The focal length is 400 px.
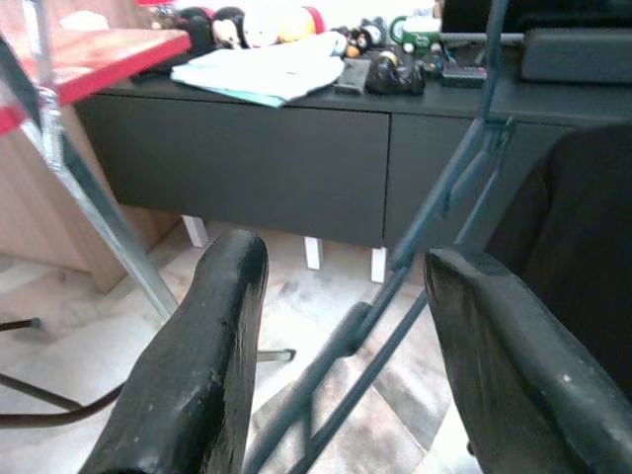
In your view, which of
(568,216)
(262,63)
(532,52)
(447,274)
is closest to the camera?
(447,274)

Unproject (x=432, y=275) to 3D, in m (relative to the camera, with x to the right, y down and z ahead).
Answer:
(0.028, 0.009, 0.097)

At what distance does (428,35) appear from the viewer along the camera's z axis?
92.0 centimetres

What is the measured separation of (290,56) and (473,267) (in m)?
0.89

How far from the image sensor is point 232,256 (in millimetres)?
82

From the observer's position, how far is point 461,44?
2.885ft

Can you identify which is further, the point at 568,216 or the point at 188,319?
the point at 568,216

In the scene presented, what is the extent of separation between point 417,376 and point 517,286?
2.969ft

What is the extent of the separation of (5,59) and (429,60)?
30.11 inches

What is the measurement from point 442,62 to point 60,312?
1.18m

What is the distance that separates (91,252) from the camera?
1085 mm

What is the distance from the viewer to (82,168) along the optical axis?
1.218ft

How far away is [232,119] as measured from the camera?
0.84 meters

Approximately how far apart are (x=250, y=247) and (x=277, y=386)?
2.891 feet

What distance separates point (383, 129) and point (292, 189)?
25.1cm

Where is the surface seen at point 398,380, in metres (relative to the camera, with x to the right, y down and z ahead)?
(0.181, 0.324, 0.894)

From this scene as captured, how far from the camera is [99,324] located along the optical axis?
107.2 centimetres

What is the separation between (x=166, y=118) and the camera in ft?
2.92

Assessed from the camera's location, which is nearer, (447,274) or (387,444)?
(447,274)

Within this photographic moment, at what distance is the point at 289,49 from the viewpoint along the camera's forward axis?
0.92 meters

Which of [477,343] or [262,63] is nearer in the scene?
[477,343]

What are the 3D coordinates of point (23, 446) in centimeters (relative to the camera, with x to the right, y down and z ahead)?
(-61.9, 44.1, 83.3)

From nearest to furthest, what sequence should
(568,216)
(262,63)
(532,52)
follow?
(568,216)
(532,52)
(262,63)
